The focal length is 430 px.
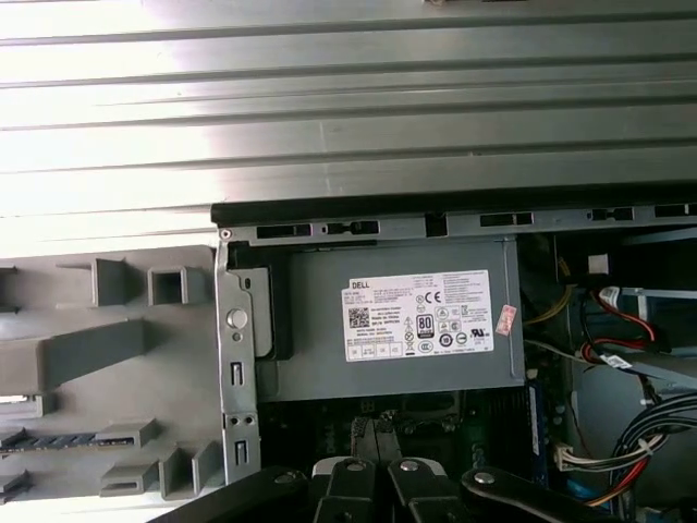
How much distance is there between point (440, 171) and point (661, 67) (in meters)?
0.228

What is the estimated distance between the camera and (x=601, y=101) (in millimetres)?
391

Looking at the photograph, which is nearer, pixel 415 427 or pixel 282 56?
pixel 415 427

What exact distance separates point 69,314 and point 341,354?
0.923 ft

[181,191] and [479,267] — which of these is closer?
[479,267]

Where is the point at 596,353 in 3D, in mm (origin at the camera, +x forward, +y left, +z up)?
(311, -181, -63)

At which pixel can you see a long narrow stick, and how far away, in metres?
(49, 441), 0.356 metres

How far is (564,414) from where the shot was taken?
36.8 cm

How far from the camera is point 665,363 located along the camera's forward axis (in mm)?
273

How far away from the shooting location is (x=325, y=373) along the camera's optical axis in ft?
0.733

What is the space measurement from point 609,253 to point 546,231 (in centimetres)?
4.3

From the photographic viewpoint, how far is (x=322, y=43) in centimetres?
38.9

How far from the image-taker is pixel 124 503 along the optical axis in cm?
36.9

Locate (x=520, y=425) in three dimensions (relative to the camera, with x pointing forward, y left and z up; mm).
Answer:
(358, -145, -132)

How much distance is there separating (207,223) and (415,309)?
0.765ft

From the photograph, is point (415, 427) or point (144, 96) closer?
point (415, 427)

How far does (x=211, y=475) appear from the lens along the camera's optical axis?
14.07 inches

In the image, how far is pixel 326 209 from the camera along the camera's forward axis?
214 millimetres
